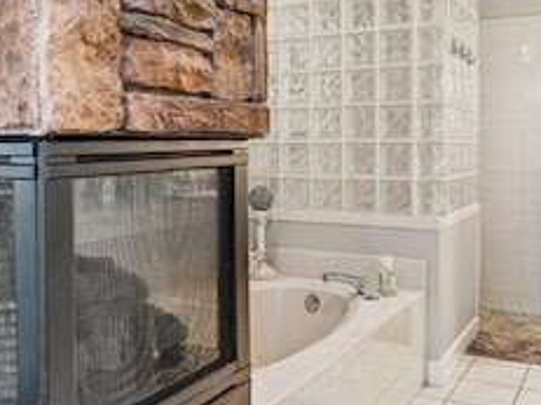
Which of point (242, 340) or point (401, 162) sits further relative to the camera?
point (401, 162)

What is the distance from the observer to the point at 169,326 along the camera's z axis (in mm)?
1304

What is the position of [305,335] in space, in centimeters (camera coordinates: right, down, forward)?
(19, 65, 330)

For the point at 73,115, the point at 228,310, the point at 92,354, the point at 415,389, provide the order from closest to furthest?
the point at 73,115, the point at 92,354, the point at 228,310, the point at 415,389

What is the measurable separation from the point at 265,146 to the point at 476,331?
5.85 feet

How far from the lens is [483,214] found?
4.39m

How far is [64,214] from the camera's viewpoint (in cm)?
102

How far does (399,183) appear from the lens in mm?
3357

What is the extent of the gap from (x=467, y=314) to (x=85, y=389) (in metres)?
3.17

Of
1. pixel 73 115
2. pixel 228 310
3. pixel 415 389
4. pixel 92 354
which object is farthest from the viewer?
pixel 415 389

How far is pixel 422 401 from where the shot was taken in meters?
3.20

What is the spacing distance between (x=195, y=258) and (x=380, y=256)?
7.05 ft

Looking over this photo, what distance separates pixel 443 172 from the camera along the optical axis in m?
3.33

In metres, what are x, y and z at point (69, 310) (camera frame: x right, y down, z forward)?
(-0.31, 0.16, 1.05)

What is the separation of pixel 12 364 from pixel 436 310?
102 inches

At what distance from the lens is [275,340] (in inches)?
133

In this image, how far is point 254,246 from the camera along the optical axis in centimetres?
364

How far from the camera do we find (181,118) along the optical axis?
45.6 inches

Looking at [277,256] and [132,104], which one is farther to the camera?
[277,256]

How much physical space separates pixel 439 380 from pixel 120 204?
2.65 m

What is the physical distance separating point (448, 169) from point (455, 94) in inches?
18.1

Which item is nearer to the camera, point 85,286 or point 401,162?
point 85,286

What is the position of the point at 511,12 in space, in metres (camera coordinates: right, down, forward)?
(1.65, -1.30, 4.16)
